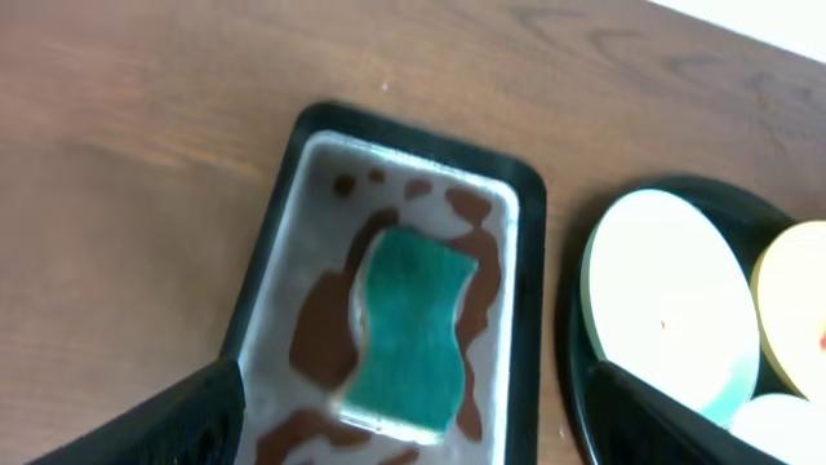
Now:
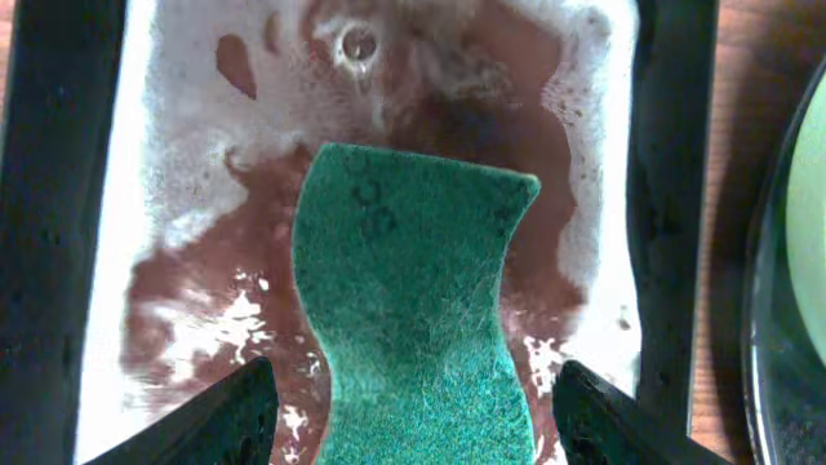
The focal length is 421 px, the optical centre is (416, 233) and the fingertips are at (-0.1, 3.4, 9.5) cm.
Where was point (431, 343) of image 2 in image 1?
[425, 324]
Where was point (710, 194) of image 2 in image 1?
[550, 290]
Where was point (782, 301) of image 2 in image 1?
[582, 335]
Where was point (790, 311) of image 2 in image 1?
[586, 340]
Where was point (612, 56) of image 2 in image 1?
[505, 221]
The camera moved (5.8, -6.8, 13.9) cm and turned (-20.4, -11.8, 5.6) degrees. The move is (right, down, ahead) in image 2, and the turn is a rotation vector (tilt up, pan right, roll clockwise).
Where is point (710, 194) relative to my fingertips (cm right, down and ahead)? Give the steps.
In image 1: (550, 290)
Lens distortion: small
Corrected for the turn = (550, 290) rotated by (20.4, 11.8, -5.6) degrees = (657, 116)
Disparity in y = 116 − 194 = -78 px
Pixels from centre = 116 − 233 = -117 px
Depth = (focal length × move down − pixels from centre × move ahead) / disparity = (421 × (-6.8) − (-117) × 13.9) / (-78) = (-2862.8 − (-1626.3)) / (-78) = -1236.5 / (-78) = 15.9 cm
Right of the camera ≈ 11.3 cm
Down from the camera ≈ -1.5 cm
From the fingertips = (right, down, depth) − fingertips = (11.3, -1.5, 15.9) − (-0.1, 3.4, 9.5) = (11.4, -4.9, 6.4) cm
Is that point where the fingertips would close? no
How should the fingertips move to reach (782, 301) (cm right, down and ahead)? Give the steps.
In image 1: (582, 335)
Lens distortion: small
Corrected for the turn = (582, 335) rotated by (20.4, 11.8, -5.6) degrees = (692, 163)
Disparity in y = 163 − 301 = -138 px
Pixels from centre = 163 − 233 = -70 px
Depth = (focal length × move down − pixels from centre × move ahead) / disparity = (421 × (-6.8) − (-70) × 13.9) / (-138) = (-2862.8 − (-973)) / (-138) = -1889.8 / (-138) = 13.7 cm
Right of the camera ≈ 12.1 cm
Down from the camera ≈ 2.2 cm
From the fingertips = (right, down, depth) − fingertips = (12.1, 2.2, 13.7) − (-0.1, 3.4, 9.5) = (12.2, -1.2, 4.2) cm
Is that point where the fingertips would close? no
